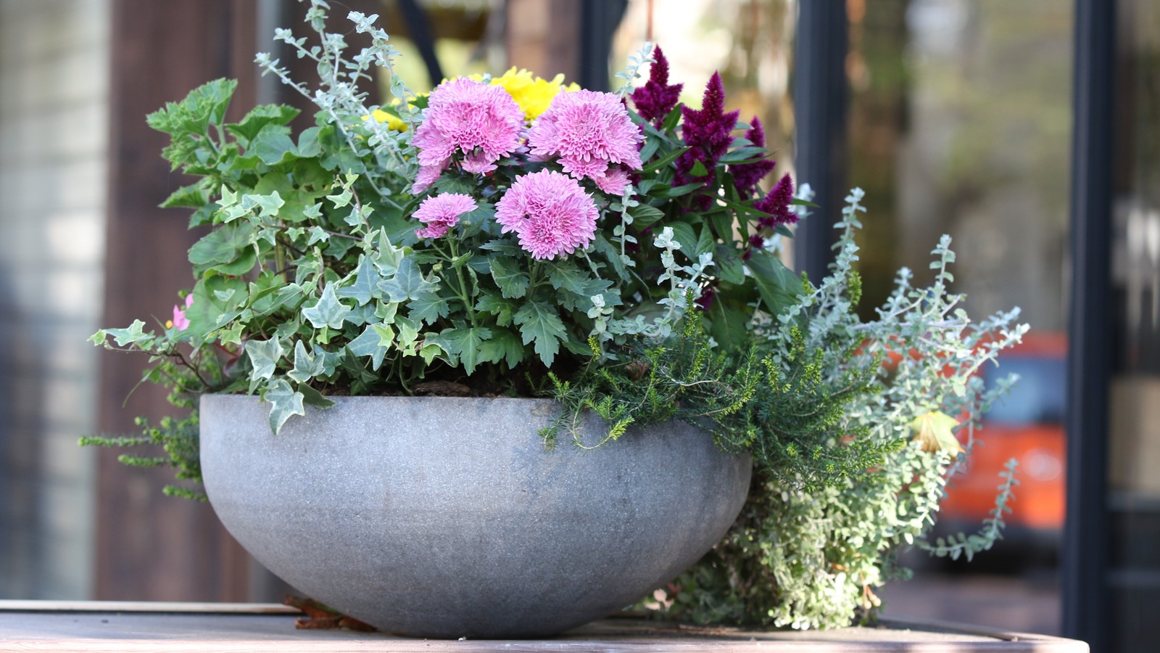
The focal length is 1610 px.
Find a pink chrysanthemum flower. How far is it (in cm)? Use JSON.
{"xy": [589, 138], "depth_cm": 115.7}
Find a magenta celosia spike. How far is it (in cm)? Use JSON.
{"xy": [705, 136], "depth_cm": 123.3}
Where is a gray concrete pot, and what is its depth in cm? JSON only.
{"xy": [465, 511], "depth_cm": 112.0}
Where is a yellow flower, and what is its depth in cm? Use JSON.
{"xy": [531, 90], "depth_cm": 130.4}
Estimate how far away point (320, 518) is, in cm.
113.8
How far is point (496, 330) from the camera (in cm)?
116.2
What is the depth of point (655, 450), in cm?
115.1
